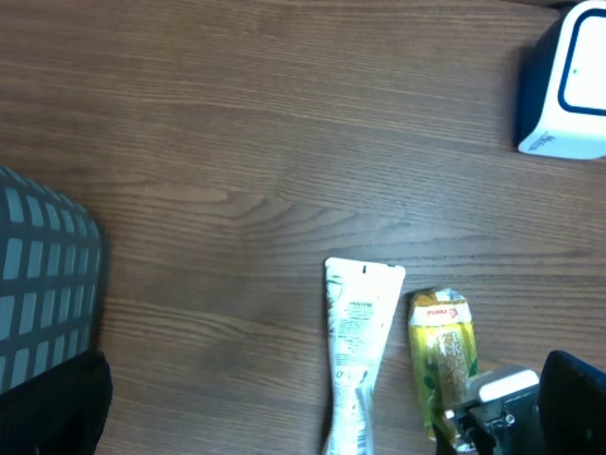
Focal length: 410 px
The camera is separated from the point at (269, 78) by 17 inches.
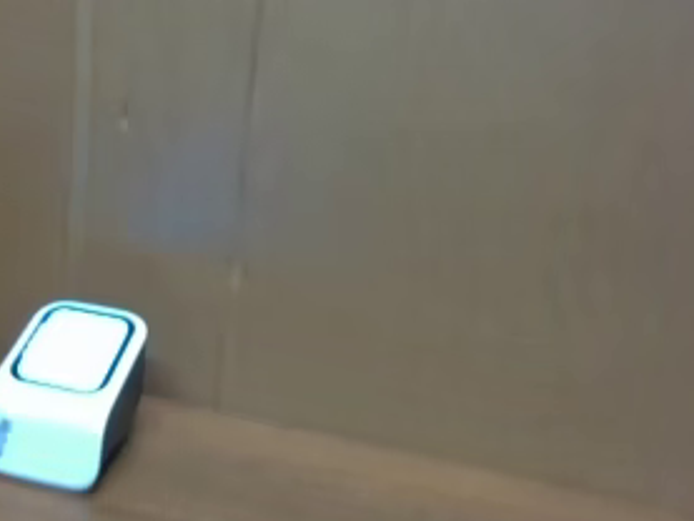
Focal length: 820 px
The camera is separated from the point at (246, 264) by 26 inches.
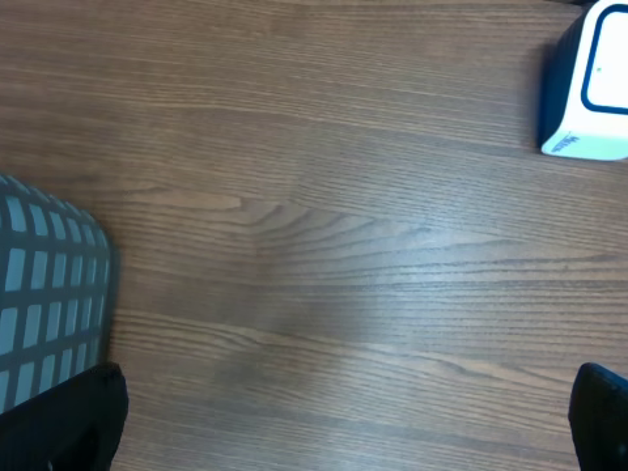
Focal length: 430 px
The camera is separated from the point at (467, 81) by 17 inches.
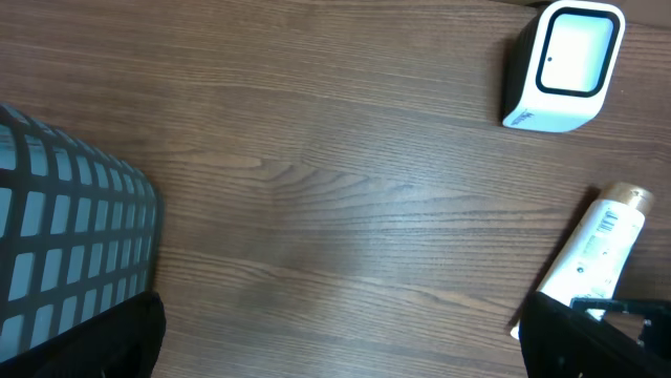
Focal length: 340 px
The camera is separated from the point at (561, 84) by 14 inches.
